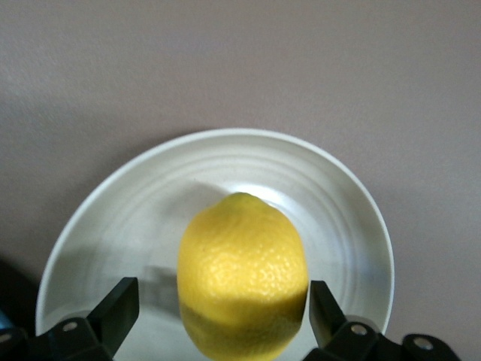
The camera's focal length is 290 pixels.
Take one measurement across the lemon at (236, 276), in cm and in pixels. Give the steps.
Actual size ≈ 6.0 cm
Edge pixels: (177, 276), (307, 276)
Size in the image = 307 - 177 = 130 px
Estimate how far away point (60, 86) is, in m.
0.143
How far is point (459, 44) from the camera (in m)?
0.196
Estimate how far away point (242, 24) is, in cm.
16.0
